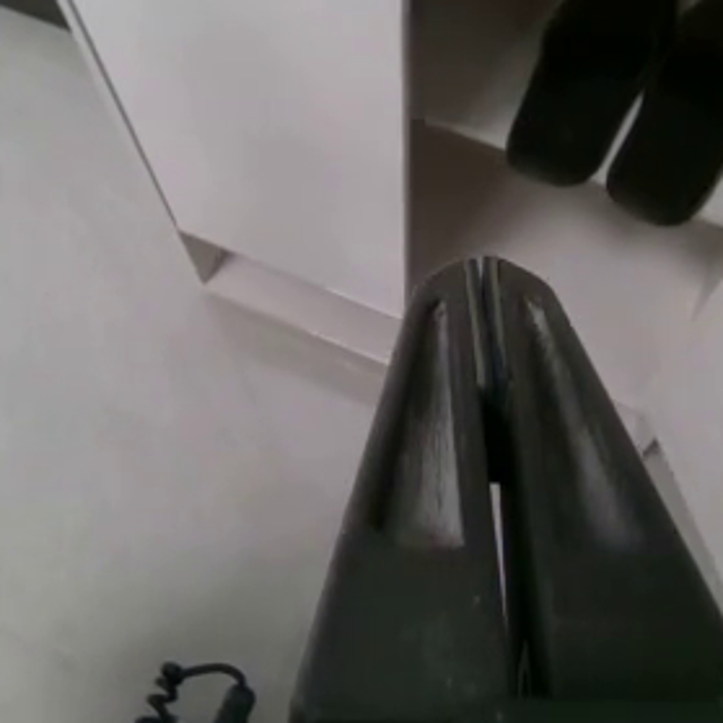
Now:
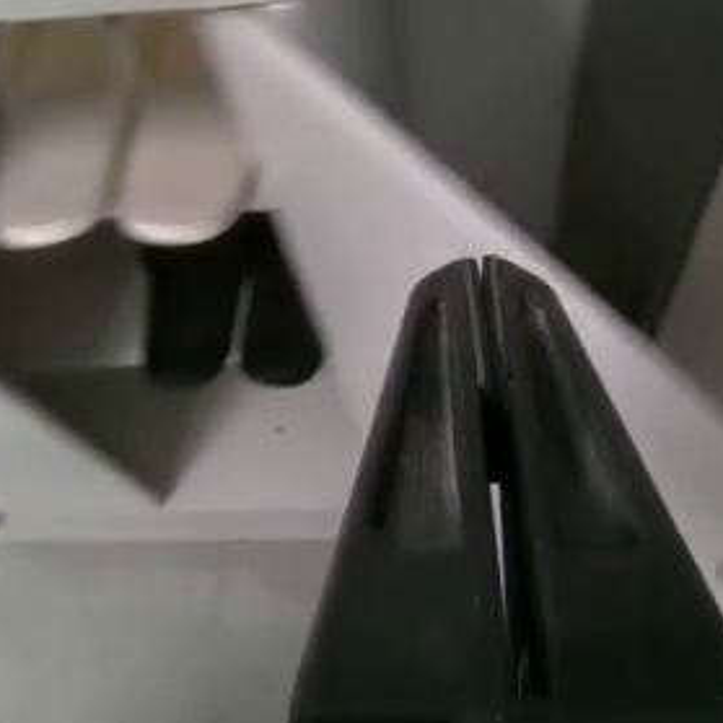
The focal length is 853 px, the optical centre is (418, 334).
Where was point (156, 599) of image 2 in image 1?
[341, 398]
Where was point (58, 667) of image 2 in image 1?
[227, 422]
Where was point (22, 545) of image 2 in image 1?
[228, 305]
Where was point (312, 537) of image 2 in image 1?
hidden
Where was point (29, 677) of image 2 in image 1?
[197, 421]
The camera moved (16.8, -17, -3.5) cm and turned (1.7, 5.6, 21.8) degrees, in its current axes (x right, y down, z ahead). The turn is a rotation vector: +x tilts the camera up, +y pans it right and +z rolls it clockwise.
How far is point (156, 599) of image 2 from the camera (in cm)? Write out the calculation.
Match in image 1: (341, 398)
Lens distortion: small
With the camera's turn undone = (341, 398) rotated by (-1.7, -5.6, -21.8) degrees = (292, 464)
Parallax in x = 292 - 156 = 136 px
Pixels from centre = 292 - 418 = -126 px
Depth = (focal length × move right - pixels from centre × move ahead) / parallax = (853 × 16.8 - (-126) × (-3.5)) / 136 = (14330.4 - 441) / 136 = 13889.4 / 136 = 102.1 cm
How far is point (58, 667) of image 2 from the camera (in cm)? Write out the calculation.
Match in image 1: (227, 422)
Lens distortion: small
With the camera's turn undone = (227, 422) rotated by (-1.7, -5.6, -21.8) degrees = (191, 532)
Parallax in y = 532 - 667 = -135 px
Pixels from centre = 532 - 334 = 198 px
Depth = (focal length × move down - pixels from centre × move ahead) / parallax = (853 × (-17) - 198 × (-3.5)) / (-135) = (-14501 - (-693)) / (-135) = -13808 / (-135) = 102.3 cm
